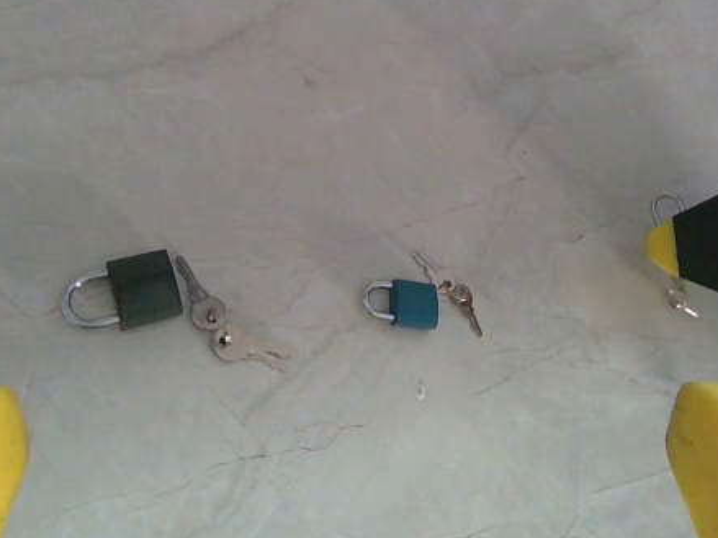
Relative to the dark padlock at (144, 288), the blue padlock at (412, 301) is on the right in the image.
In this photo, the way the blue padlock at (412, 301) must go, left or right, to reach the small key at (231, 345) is left.
